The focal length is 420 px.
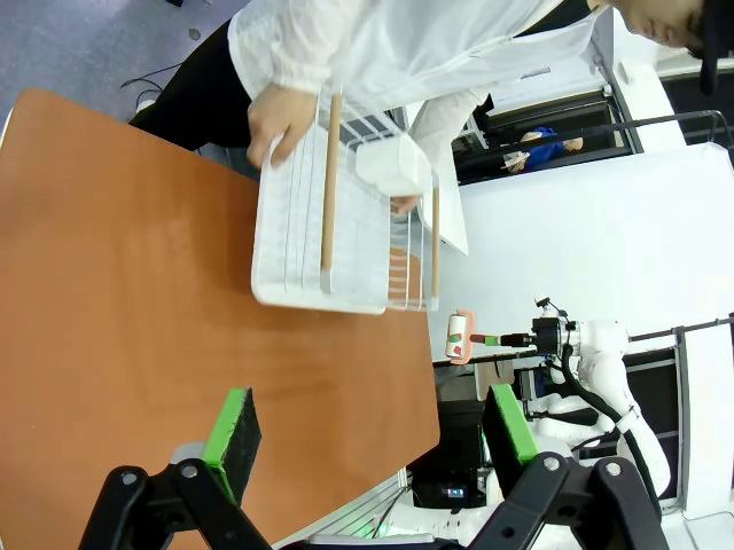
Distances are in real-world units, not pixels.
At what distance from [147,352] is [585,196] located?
2.301 m

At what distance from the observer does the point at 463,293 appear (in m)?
2.379

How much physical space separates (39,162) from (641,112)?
160.18 inches

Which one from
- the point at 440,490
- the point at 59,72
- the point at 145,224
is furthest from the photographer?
the point at 440,490

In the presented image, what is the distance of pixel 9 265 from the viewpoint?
30.1 centimetres

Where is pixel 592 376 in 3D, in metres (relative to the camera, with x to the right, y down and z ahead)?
(0.507, 0.214, 0.824)

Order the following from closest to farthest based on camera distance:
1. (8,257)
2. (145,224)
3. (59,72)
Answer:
(8,257) < (145,224) < (59,72)

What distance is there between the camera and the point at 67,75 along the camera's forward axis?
1030 millimetres

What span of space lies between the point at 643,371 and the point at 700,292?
68.86 inches

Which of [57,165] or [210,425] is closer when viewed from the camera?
[57,165]

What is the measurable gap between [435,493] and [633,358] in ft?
7.427

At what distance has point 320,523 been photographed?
2.541ft

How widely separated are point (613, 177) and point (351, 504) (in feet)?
7.032

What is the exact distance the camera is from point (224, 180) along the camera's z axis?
61.0 cm

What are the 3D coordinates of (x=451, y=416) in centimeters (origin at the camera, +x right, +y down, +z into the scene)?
(46.9, 75.2, 219.6)

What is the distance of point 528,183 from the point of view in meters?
2.234

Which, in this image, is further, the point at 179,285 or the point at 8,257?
the point at 179,285

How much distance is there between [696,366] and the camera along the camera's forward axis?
2.808 metres

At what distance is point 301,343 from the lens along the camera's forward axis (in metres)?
0.711

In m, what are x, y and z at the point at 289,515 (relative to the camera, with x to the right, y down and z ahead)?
(-0.123, 0.375, 0.586)

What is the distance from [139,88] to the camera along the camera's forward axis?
131.6cm

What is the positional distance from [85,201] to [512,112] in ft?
12.453

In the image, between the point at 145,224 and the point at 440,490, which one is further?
the point at 440,490
